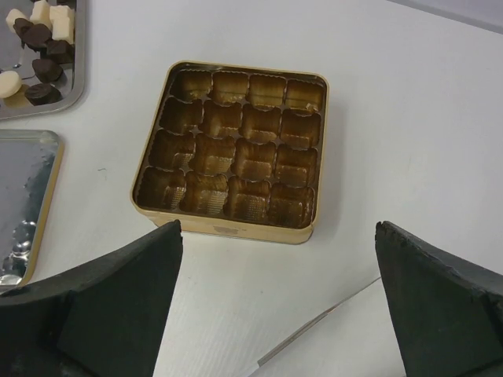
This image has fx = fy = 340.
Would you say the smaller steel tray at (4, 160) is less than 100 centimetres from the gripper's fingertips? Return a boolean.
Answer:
True
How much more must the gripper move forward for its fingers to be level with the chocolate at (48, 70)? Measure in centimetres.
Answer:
30.7 centimetres
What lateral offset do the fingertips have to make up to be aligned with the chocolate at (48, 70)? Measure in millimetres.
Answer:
295 millimetres to the left
